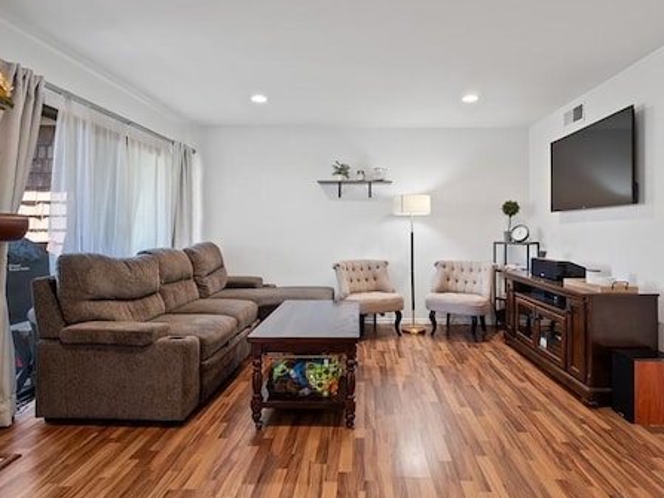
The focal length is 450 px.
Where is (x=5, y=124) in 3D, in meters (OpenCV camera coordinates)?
(-1.99, -0.77, 2.82)

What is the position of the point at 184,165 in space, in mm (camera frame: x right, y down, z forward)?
(-1744, -1001, 5409)

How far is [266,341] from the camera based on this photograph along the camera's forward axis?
283cm

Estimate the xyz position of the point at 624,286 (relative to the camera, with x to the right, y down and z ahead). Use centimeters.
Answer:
(217, 27, 322)

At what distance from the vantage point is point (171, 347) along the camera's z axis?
9.53 ft

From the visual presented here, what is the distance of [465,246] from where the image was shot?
577 centimetres

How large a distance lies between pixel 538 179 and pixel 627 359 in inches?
119

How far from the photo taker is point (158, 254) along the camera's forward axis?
4129mm

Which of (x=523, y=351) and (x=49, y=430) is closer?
(x=49, y=430)

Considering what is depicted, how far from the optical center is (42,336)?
2994 mm

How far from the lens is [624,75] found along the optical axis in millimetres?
3508

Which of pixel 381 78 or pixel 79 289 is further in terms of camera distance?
pixel 381 78

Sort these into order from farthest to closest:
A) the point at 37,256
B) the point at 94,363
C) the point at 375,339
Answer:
the point at 375,339
the point at 37,256
the point at 94,363

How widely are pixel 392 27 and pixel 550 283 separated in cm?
248

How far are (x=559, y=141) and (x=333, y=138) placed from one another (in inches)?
106

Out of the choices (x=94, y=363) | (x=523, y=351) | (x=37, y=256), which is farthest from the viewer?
(x=523, y=351)

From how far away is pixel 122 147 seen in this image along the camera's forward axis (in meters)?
4.29

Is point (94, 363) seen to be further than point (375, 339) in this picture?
No

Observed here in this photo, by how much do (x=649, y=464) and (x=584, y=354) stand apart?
3.05 ft

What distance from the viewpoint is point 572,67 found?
348 cm

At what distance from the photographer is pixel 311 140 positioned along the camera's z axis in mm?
5811

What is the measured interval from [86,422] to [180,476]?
3.45ft

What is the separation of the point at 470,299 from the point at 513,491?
10.1 feet
